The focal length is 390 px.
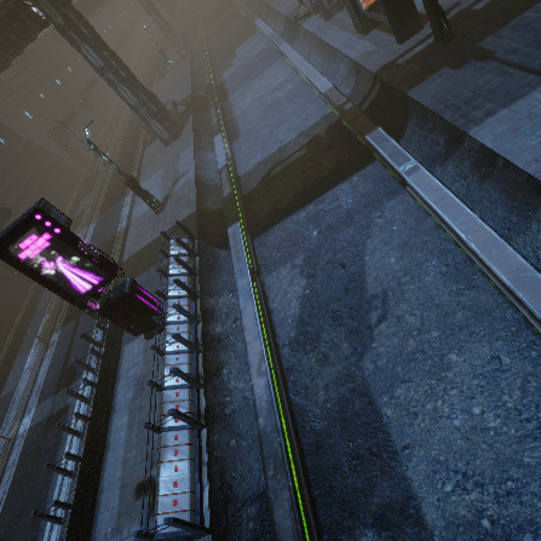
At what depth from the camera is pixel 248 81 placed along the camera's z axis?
28.9 meters

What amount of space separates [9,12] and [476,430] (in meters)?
28.0

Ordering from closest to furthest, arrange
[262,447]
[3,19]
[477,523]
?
[477,523] < [262,447] < [3,19]

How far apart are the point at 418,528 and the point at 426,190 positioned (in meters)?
8.20

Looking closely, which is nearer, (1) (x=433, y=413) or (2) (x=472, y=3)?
(1) (x=433, y=413)

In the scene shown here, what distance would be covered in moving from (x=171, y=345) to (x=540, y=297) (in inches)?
379

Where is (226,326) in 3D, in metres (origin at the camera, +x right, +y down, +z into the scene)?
(-1.54, 1.86, 13.49)

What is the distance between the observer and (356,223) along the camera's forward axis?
13.4 meters

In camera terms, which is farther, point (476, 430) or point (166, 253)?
point (166, 253)

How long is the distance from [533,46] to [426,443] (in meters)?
12.0

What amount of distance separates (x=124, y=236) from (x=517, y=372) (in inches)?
757

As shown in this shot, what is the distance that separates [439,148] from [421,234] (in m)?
3.28

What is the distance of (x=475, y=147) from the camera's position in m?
11.3

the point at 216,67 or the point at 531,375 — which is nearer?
the point at 531,375

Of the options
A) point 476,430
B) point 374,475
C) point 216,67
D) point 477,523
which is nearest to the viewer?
point 477,523

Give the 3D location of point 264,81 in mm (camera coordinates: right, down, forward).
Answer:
(-477, -13685, 26874)

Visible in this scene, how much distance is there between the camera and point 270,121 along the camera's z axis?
2224cm

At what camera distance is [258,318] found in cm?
1232

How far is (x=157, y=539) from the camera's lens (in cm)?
856

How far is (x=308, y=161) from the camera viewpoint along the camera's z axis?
17414 mm

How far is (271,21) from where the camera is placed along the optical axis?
3481 centimetres

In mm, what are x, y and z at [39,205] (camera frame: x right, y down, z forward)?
(-6440, -1834, 10208)

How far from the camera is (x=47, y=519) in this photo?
10.7 meters
